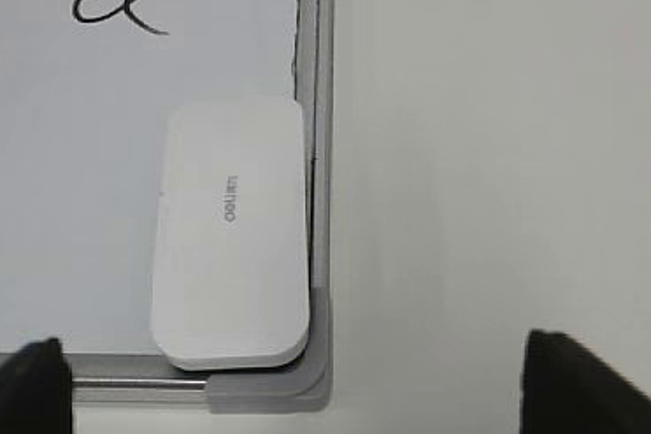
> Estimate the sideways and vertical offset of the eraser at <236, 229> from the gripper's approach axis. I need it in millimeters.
Move 19 millimeters to the left and 76 millimeters down.
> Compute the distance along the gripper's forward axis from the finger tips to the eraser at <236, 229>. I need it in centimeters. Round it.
Around 21 centimeters forward.
